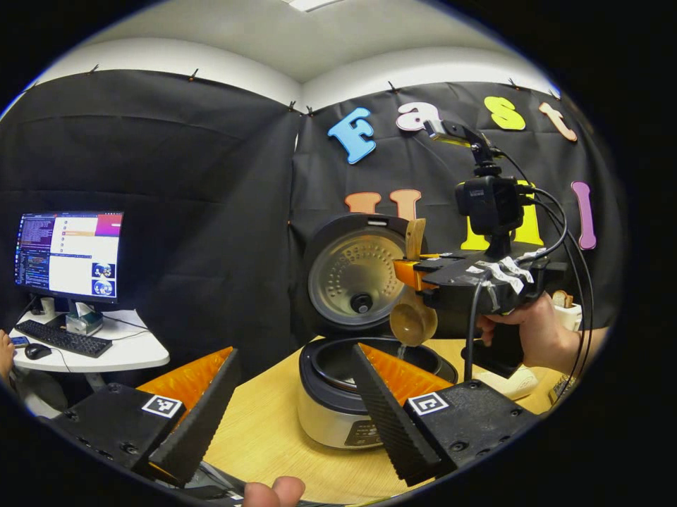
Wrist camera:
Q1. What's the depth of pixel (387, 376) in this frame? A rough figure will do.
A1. 106 mm.

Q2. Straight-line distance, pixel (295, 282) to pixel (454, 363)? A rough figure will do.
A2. 754 mm.

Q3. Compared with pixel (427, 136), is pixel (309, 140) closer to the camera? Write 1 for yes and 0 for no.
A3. 0

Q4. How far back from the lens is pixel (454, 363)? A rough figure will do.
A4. 505 mm.

